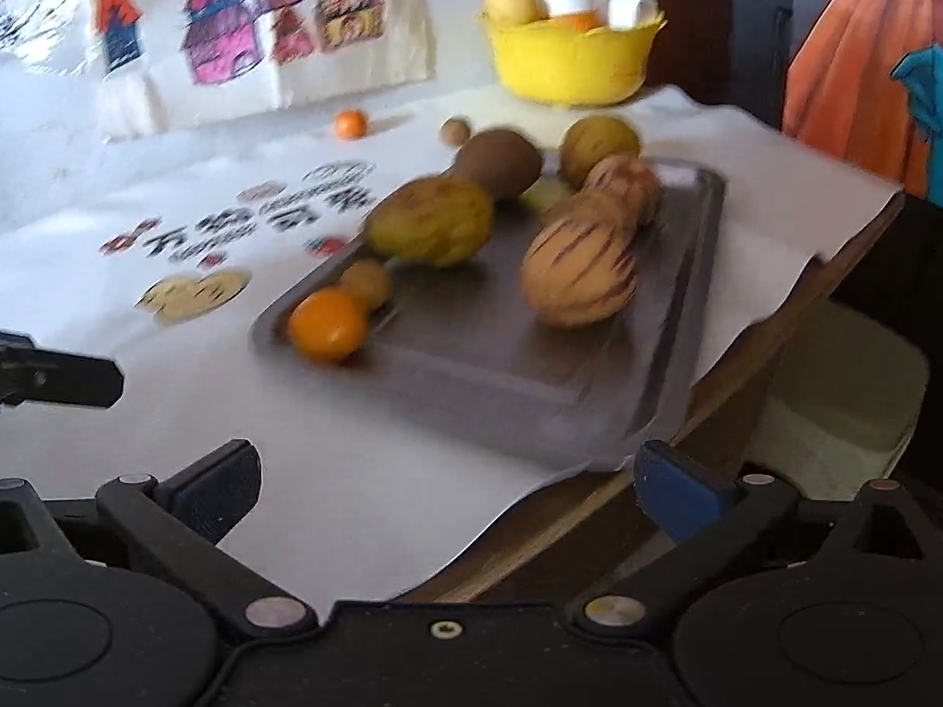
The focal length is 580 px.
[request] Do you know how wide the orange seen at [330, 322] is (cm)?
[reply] 3.5 cm
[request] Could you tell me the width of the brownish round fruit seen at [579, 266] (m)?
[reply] 0.052 m
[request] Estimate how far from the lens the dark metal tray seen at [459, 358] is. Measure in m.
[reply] 0.266 m
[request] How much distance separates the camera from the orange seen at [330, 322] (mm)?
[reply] 256 mm
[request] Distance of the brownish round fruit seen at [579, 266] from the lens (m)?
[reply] 0.249 m
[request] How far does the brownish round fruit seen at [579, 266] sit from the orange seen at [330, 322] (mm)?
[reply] 113 mm
